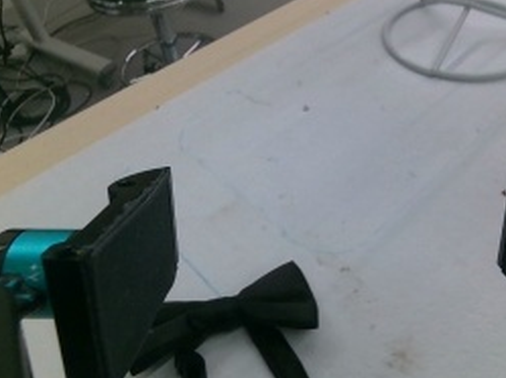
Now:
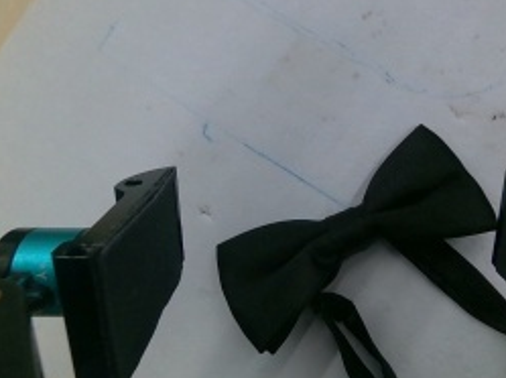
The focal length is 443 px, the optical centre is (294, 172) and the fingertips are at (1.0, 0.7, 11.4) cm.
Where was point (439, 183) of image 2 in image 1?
[291, 298]
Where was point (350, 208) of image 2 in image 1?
[228, 297]
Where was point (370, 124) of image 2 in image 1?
[262, 256]
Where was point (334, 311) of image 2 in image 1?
[190, 375]
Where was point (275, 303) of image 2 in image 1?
[152, 341]
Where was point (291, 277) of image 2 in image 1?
[168, 329]
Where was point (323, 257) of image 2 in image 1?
[196, 320]
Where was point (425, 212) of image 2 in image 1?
[278, 310]
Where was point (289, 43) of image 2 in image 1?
[230, 201]
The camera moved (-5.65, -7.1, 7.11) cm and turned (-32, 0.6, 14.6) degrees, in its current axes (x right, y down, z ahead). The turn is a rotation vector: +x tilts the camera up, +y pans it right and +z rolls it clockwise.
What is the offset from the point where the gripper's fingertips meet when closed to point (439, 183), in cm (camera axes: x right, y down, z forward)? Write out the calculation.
Match in image 1: (291, 298)
Lens distortion: small
Without the rotation = (291, 298) rotated by (32, -0.6, -14.6) degrees = (286, 44)
Parallax in x = 286 − 439 = -153 px
Pixels from centre = 286 − 294 = -8 px
Depth = (focal length × move right − pixels from centre × move ahead) / parallax = (443 × (-5.65) − (-8) × 7.11) / (-153) = (-2502.95 − (-56.88)) / (-153) = -2446.07 / (-153) = 16.0 cm
Right of the camera = (x − centre x) × depth / focal length = (439 − 294) × 16.0 / 443 = 5.2 cm
Down from the camera = (y − centre y) × depth / focal length = (183 − 172) × 16.0 / 443 = 0.4 cm
Offset = (right, down, depth) − fingertips = (5.2, 0.4, 16.0) − (1.0, 0.7, 11.4) = (4.2, -0.3, 4.6) cm
Is that point where the fingertips would close? no
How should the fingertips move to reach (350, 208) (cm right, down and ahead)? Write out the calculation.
Match in image 1: (228, 297)
Lens distortion: small
Without the rotation = (228, 297) rotated by (32, -0.6, -14.6) degrees = (225, 59)
Parallax in y = 59 − 208 = -149 px
Pixels from centre = 59 − 172 = -113 px
Depth = (focal length × move down − pixels from centre × move ahead) / parallax = (443 × (-7.1) − (-113) × 7.11) / (-149) = (-3145.3 − (-803.43)) / (-149) = -2341.87 / (-149) = 15.7 cm
Right of the camera = (x − centre x) × depth / focal length = (350 − 294) × 15.7 / 443 = 2.0 cm
Down from the camera = (y − centre y) × depth / focal length = (208 − 172) × 15.7 / 443 = 1.3 cm
Offset = (right, down, depth) − fingertips = (2.0, 1.3, 15.7) − (1.0, 0.7, 11.4) = (1.0, 0.6, 4.3) cm
Is that point where the fingertips would close? no
